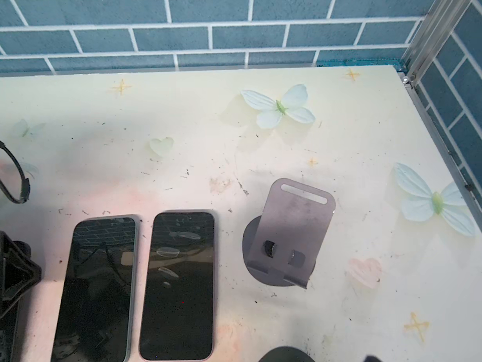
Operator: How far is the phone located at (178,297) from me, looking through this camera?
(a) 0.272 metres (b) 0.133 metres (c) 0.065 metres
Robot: a
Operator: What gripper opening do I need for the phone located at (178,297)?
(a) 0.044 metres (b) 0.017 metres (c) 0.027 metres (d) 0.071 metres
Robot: d
